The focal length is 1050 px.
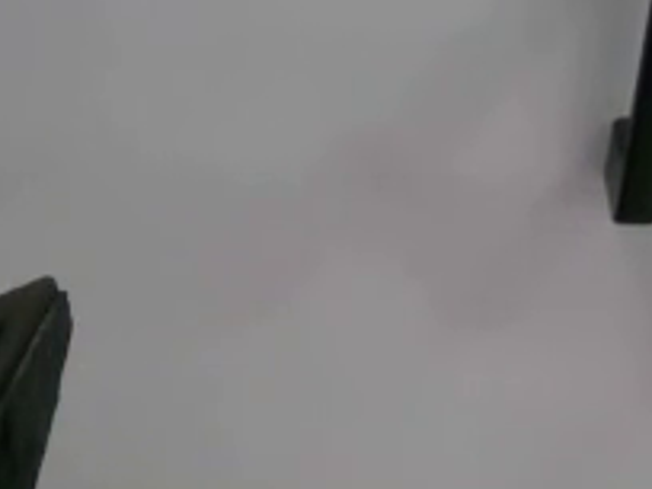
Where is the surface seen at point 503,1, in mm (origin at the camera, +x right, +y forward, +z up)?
(42, 246, 56)

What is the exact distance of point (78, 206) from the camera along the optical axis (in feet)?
1.00

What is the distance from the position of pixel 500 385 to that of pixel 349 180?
9.0cm

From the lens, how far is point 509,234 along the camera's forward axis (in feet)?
0.95

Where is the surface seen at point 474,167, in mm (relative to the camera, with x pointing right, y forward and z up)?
(40, 277, 20)

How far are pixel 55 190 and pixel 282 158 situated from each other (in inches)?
2.65

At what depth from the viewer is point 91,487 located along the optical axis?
39.5cm

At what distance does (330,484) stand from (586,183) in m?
0.16

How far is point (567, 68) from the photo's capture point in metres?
0.25

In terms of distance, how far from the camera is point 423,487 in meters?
0.37

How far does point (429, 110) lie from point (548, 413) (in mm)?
120

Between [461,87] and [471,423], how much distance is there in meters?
0.13

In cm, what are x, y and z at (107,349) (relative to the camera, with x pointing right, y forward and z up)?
(-7.0, 34.3, -3.5)

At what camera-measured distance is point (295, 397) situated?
345 millimetres

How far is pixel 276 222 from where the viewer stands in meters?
0.30

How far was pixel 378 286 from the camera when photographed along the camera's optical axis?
1.011 ft

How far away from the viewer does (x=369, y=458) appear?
361 mm

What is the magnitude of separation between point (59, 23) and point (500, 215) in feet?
0.41
